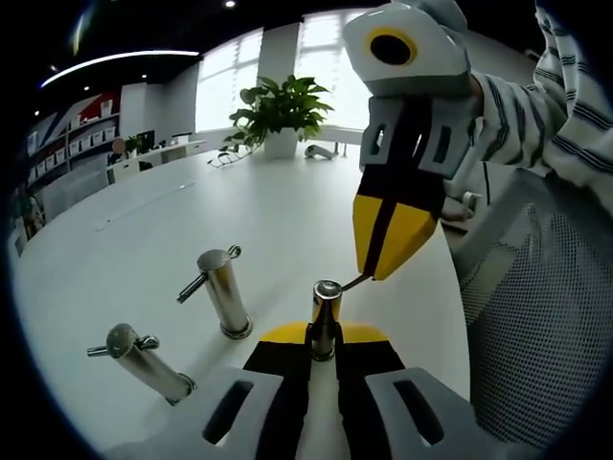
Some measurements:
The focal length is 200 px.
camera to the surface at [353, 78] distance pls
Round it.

185 centimeters

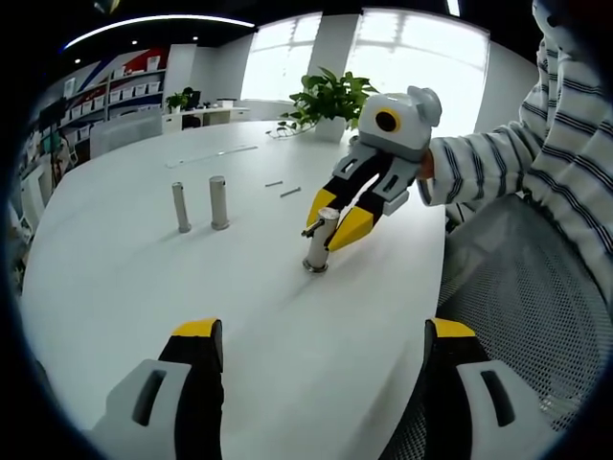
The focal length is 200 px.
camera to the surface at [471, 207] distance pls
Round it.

149 centimeters

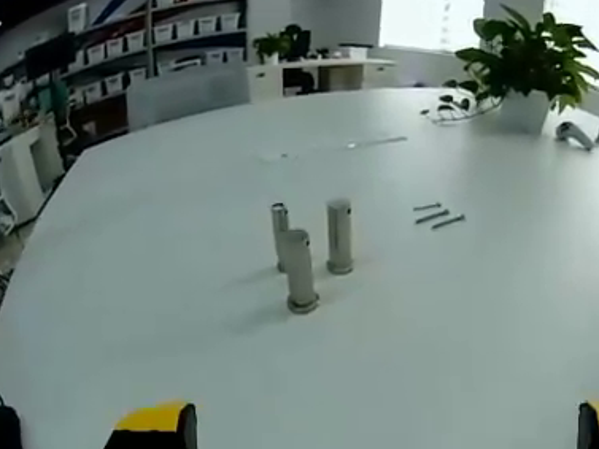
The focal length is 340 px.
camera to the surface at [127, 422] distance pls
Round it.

9 centimeters

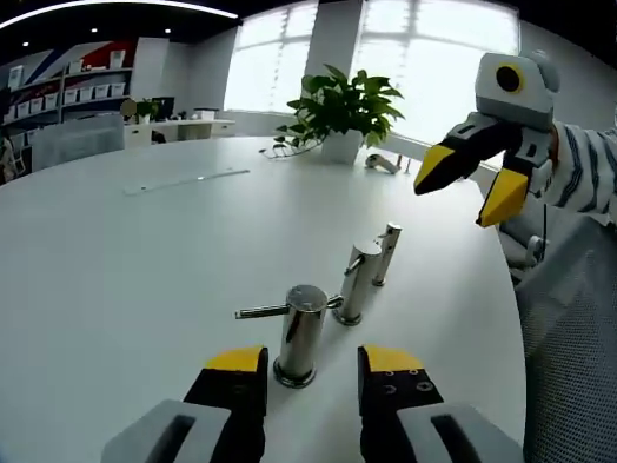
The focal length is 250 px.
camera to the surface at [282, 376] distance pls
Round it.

13 centimeters

